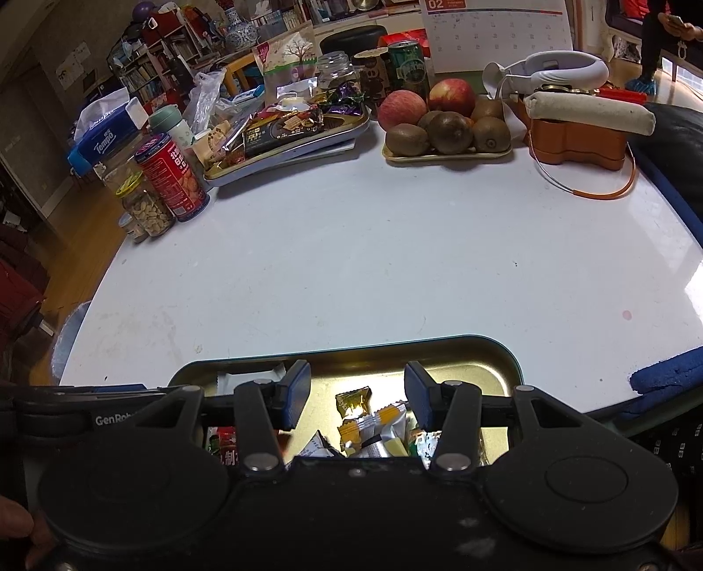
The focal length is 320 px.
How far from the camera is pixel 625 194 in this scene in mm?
308

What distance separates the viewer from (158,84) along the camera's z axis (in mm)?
2272

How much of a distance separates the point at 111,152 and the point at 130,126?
6.8 cm

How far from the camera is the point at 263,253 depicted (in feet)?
1.35

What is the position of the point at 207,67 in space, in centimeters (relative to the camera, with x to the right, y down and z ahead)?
(-96.4, -140.3, 157.8)

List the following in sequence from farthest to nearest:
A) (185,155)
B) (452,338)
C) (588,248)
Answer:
1. (185,155)
2. (588,248)
3. (452,338)

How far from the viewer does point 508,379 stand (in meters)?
0.23

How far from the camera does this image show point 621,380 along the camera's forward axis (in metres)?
0.20

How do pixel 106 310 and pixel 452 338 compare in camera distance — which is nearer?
pixel 452 338

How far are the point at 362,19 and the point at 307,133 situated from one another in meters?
2.06

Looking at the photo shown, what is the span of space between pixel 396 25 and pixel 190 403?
2387 mm

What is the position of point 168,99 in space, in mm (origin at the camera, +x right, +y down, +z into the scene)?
(-1611, -1584, 2088)

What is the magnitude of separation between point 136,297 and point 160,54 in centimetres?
303.9

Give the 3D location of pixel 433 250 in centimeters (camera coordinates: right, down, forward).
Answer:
(7.8, -3.9, 33.8)

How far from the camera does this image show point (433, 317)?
0.29 m

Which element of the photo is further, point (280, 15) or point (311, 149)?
point (280, 15)

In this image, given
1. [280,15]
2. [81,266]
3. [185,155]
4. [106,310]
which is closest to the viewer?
[106,310]

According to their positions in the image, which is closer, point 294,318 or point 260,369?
point 260,369

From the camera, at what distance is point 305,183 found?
0.49 metres

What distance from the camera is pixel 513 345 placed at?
0.25 meters

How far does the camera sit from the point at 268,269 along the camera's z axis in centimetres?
38.9

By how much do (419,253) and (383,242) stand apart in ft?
0.15

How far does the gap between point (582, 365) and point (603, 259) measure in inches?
4.95
